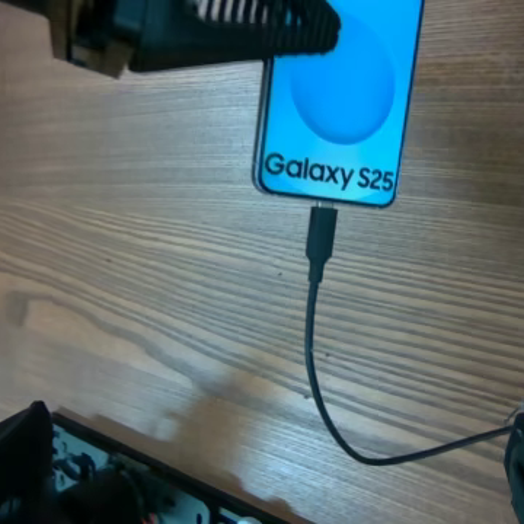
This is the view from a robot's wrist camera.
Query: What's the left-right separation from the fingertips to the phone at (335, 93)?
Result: right: 2 cm
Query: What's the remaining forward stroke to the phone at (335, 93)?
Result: 14 cm
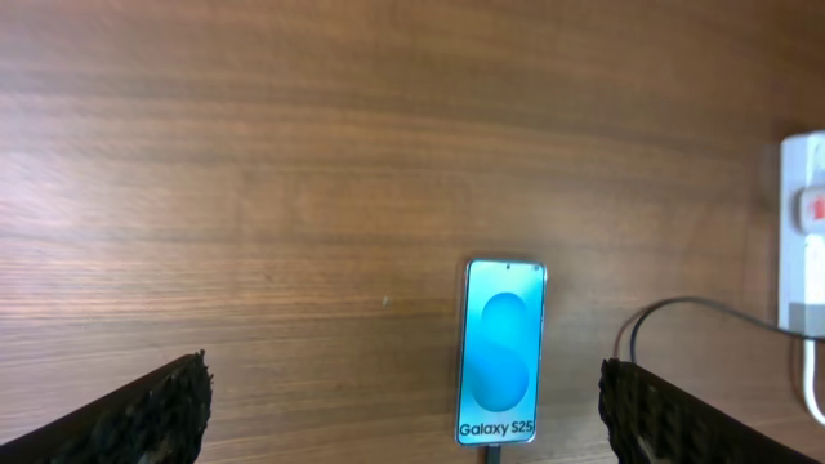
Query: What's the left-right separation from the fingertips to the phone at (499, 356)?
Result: right: 7 cm
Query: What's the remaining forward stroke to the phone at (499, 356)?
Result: 19 cm
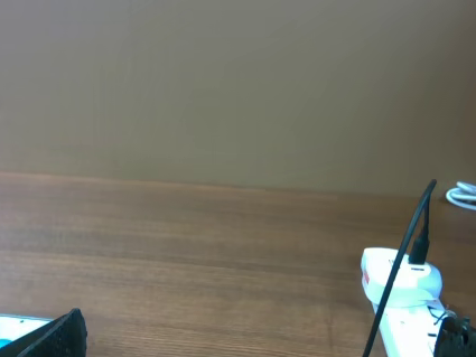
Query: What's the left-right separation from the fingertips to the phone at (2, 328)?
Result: left: 23 cm
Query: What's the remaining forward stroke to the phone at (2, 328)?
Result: 17 cm
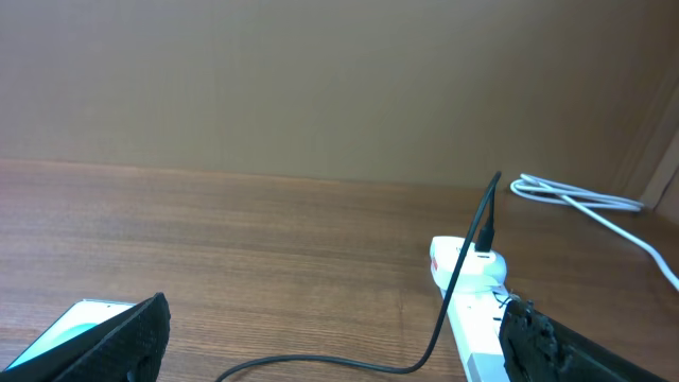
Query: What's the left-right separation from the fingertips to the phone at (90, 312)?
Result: left: 23 cm
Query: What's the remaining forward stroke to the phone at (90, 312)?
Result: 17 cm
